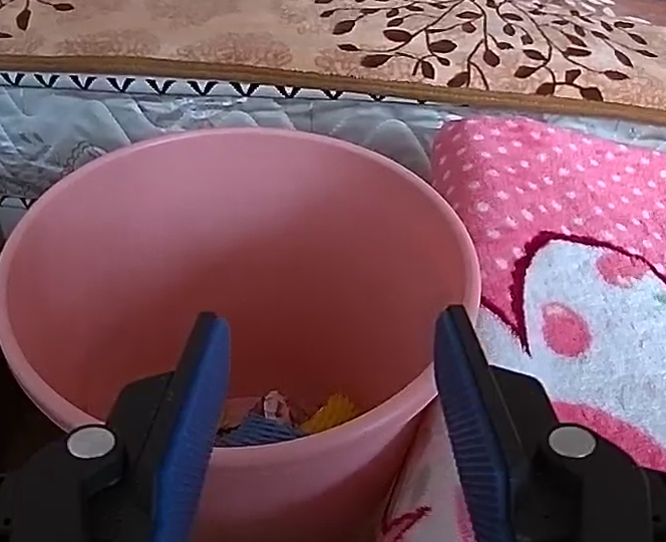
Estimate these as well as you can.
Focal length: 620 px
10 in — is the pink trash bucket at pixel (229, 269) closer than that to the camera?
No.
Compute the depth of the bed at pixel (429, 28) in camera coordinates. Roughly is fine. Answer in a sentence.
The distance between the lens and the bed at pixel (429, 28) is 22 in.
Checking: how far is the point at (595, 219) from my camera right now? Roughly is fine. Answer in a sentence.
By my estimate, the point at (595, 219) is 14 in from the camera.
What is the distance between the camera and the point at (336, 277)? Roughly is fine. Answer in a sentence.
The camera sees the point at (336, 277) at a depth of 14 in.
